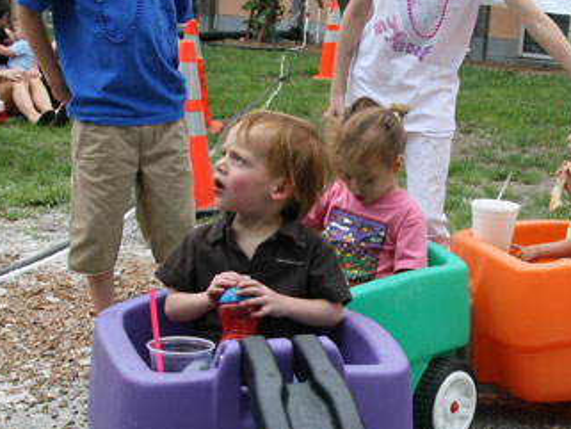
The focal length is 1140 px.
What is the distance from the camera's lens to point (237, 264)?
287cm

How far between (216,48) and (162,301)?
511 inches

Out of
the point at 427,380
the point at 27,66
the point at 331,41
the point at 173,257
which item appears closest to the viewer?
the point at 173,257

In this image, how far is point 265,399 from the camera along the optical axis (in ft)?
6.82

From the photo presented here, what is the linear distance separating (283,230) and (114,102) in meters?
1.17

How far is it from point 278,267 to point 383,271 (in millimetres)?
781

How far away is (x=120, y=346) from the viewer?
2562 mm

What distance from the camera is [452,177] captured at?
7.74m

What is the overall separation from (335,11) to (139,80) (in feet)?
37.3

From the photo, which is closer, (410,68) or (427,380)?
(427,380)

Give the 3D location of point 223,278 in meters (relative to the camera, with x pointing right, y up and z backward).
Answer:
(-0.14, -0.15, -2.63)

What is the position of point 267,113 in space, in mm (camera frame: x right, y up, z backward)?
(-42, 258, -2955)

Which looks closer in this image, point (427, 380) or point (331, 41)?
point (427, 380)

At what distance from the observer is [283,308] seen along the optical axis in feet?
8.70

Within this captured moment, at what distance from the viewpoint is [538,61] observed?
16.5 metres

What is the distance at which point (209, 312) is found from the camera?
2.83 m

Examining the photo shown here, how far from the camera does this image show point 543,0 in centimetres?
1011

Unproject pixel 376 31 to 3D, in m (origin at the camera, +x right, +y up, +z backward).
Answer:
(0.33, 0.65, -4.10)

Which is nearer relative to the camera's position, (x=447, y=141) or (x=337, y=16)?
(x=447, y=141)

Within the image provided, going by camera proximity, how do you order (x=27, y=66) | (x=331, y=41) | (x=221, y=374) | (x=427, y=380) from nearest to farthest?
(x=221, y=374) < (x=427, y=380) < (x=27, y=66) < (x=331, y=41)

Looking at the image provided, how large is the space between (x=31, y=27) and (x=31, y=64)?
6177 millimetres

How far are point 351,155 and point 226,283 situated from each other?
945 millimetres

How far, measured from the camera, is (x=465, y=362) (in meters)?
3.60
